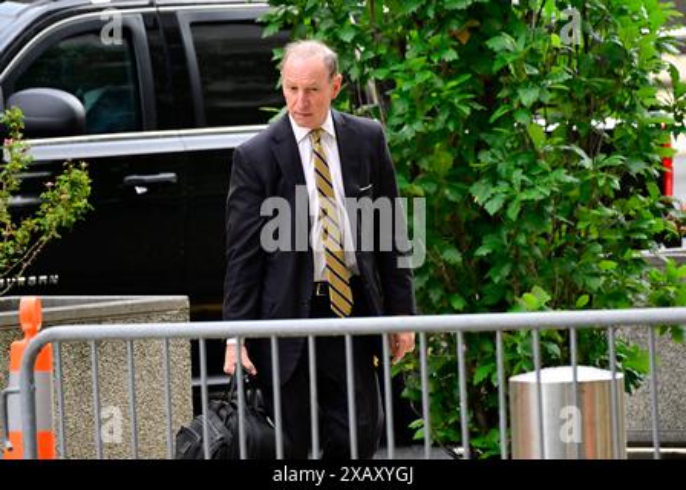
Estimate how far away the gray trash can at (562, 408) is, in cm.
1291.4
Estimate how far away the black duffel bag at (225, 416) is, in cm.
1393.0
